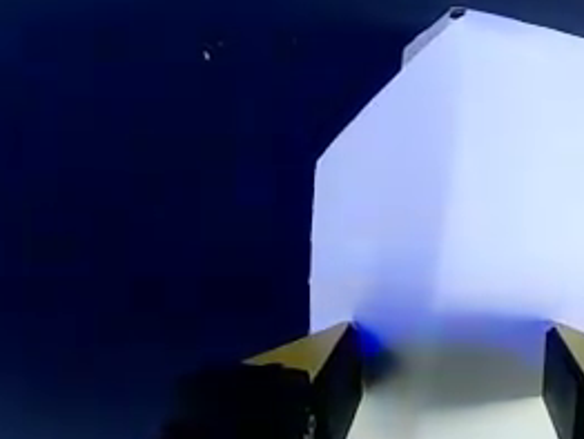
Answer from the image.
Q: Where along the depth axis is the spot at pixel <279, 177>, counting from the camera?
A: 135 mm
Q: What is the distance between the spot at pixel <279, 177> and the spot at pixel <186, 244>, measured point to point?
A: 35 mm
Q: What's the depth of the spot at pixel <290, 105> in this frame?
A: 131 mm
Q: Find the distance between the spot at pixel <128, 103> and the camera.
A: 132 mm
Q: Give me the depth of the spot at pixel <308, 301>.
A: 141 mm
Q: what is distance of the spot at pixel <324, 116> to the camera
A: 132 mm
